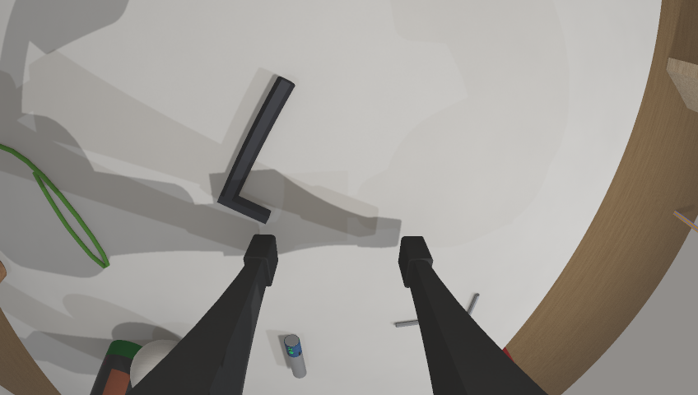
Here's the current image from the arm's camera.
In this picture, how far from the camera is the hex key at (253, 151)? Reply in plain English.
The distance between the camera and the hex key at (253, 151) comes out to 12cm.
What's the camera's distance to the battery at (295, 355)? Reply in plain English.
The camera is separated from the battery at (295, 355) by 18cm.
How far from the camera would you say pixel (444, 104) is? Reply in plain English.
From the viewpoint of this photo, pixel (444, 104) is 13cm away.
